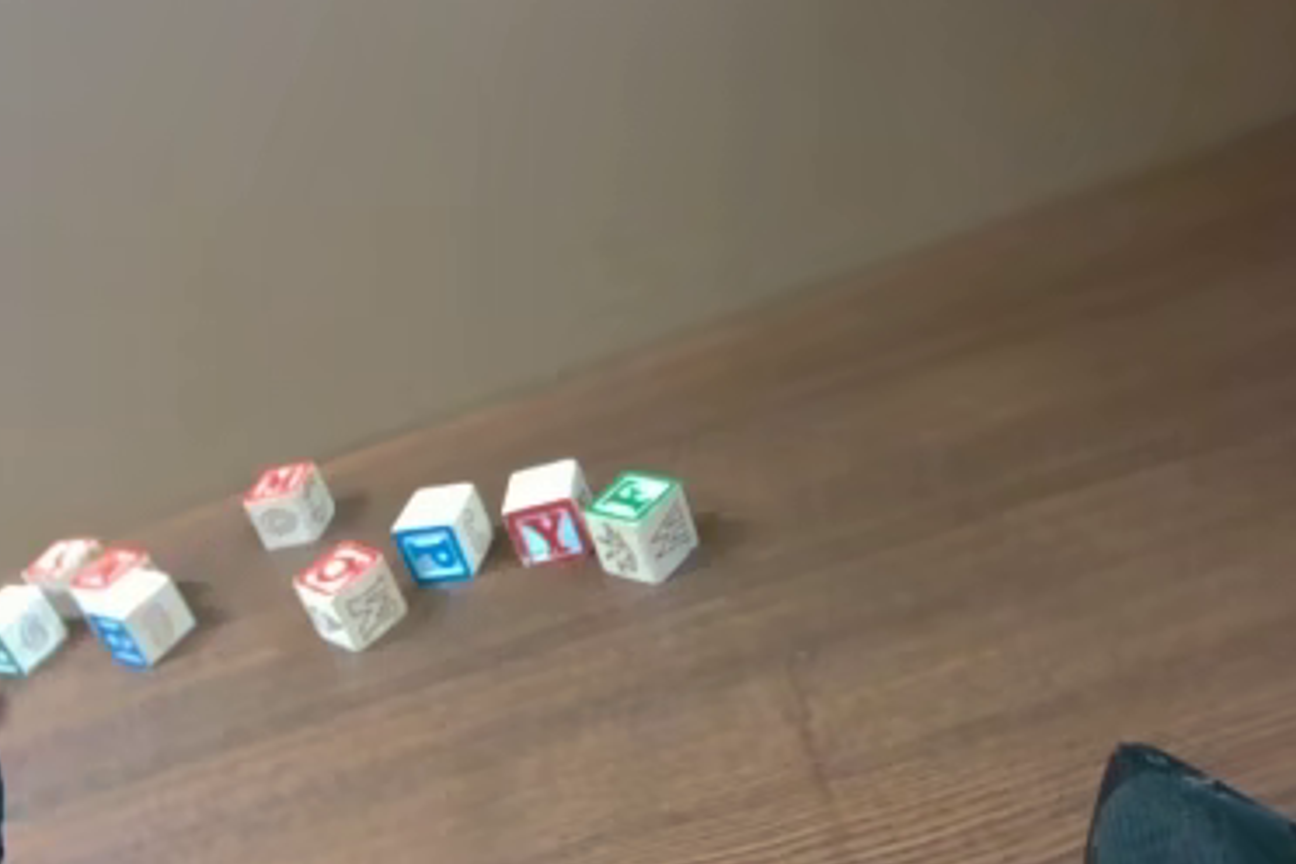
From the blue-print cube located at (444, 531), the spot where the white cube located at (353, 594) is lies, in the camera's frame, 0.04 metres left, 0.02 metres down and 0.02 metres back.
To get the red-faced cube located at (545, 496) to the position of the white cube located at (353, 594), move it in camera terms 0.08 metres left, 0.04 metres down and 0.01 metres back.
